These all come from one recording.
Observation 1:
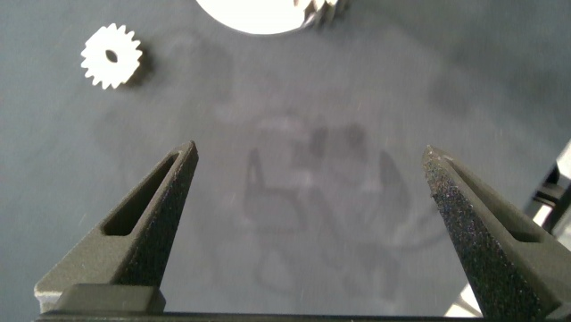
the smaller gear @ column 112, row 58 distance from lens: 220 millimetres.
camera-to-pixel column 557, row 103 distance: 220 millimetres.
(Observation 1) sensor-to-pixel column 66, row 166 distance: 250 millimetres.
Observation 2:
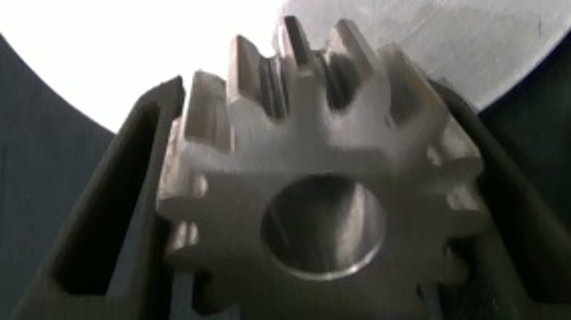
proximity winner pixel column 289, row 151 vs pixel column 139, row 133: Pixel column 289, row 151.
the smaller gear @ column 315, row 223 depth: 89 millimetres.
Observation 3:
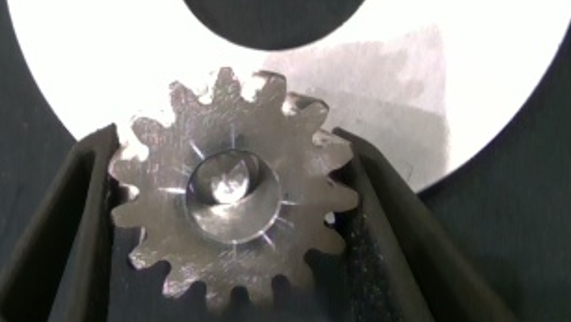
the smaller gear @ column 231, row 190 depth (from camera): 105 millimetres.
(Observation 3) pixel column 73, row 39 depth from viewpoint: 148 millimetres.
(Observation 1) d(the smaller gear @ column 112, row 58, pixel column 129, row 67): 16 millimetres.
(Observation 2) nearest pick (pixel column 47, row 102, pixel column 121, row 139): Pixel column 121, row 139.
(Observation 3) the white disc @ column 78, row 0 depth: 146 millimetres.
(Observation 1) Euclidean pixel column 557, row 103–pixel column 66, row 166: 404 millimetres.
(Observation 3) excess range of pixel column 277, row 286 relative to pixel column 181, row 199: 64 millimetres.
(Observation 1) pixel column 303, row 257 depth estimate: 242 millimetres.
